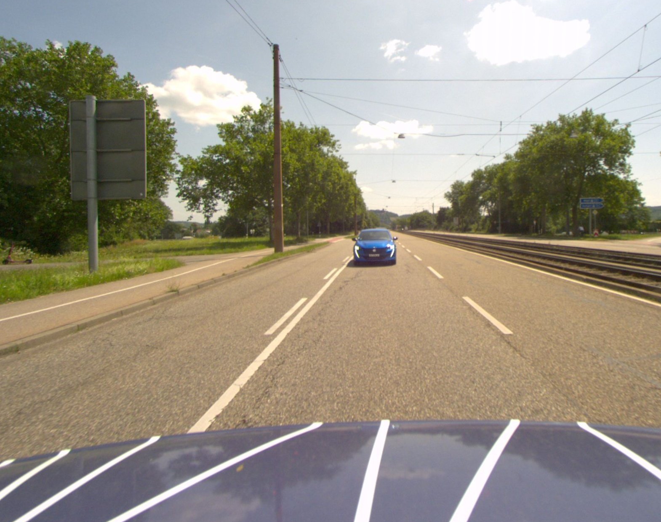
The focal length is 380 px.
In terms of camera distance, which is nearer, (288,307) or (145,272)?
(288,307)

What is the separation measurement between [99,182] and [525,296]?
1320 centimetres

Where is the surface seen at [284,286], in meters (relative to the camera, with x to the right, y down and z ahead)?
(-1.20, 0.70, 11.35)

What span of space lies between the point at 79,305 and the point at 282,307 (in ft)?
15.1

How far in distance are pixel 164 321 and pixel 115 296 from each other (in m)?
3.23

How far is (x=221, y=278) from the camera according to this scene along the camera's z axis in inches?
497

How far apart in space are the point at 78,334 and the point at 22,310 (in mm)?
3588

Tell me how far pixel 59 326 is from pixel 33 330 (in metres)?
0.32

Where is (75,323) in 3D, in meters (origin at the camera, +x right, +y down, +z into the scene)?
(-4.33, 1.04, 7.54)

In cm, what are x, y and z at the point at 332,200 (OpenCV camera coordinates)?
(85, -1098, 6888)

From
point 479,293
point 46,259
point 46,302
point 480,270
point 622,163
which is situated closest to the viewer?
point 479,293

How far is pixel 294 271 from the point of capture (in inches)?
595

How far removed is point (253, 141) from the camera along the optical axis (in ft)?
113

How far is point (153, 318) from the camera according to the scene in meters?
8.12

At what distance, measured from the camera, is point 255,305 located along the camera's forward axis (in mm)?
8752

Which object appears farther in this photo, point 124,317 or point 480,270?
point 480,270

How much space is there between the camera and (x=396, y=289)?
32.8ft

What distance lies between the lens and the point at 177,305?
928 cm

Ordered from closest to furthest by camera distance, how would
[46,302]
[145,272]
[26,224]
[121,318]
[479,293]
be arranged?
1. [121,318]
2. [479,293]
3. [46,302]
4. [145,272]
5. [26,224]

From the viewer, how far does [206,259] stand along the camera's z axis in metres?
22.8

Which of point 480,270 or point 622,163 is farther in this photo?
point 622,163

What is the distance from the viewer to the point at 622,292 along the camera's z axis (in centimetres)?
881

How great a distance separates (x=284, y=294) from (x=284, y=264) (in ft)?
26.4
